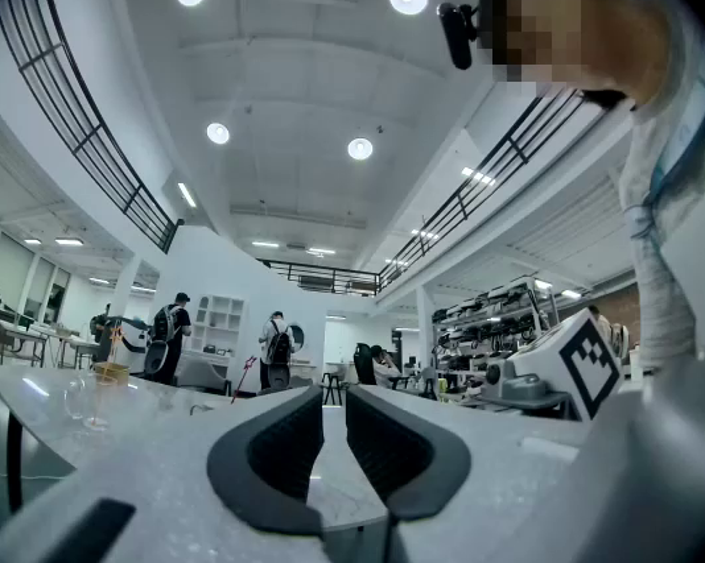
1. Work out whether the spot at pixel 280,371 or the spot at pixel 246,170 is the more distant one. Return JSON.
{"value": "spot at pixel 246,170"}
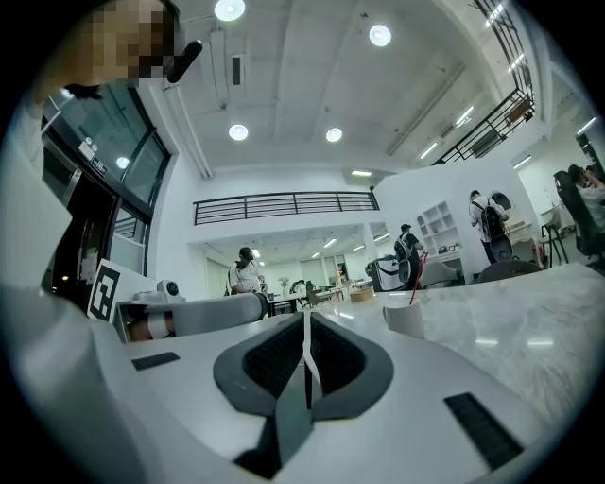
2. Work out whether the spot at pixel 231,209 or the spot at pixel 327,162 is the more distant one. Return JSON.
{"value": "spot at pixel 327,162"}
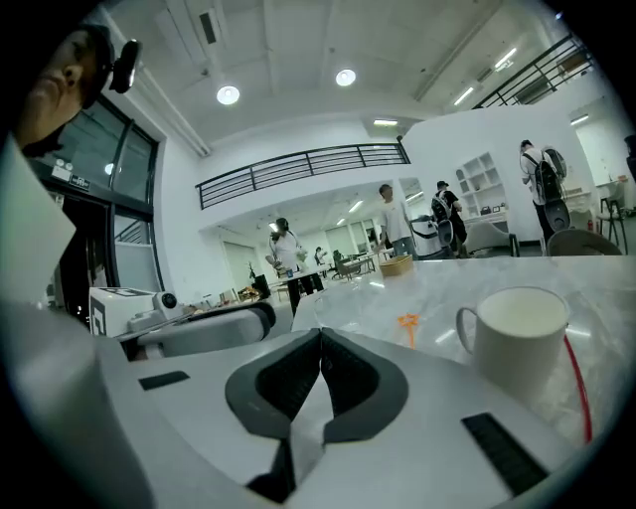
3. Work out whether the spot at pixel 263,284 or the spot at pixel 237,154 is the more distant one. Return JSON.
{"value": "spot at pixel 263,284"}
